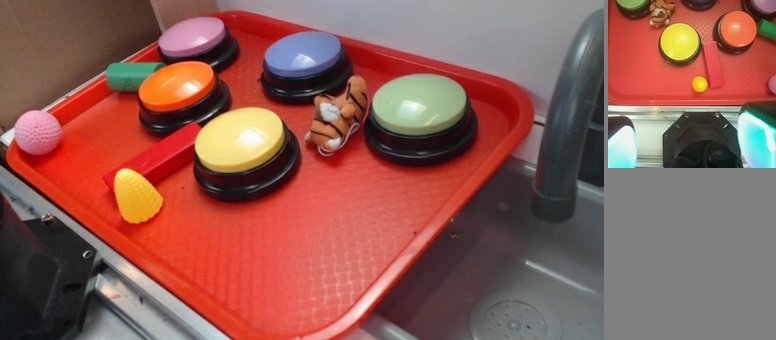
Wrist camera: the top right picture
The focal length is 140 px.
the small round knob seen at (700, 84) grip opening (m):
0.030
the small round knob seen at (700, 84) depth (m):
0.266
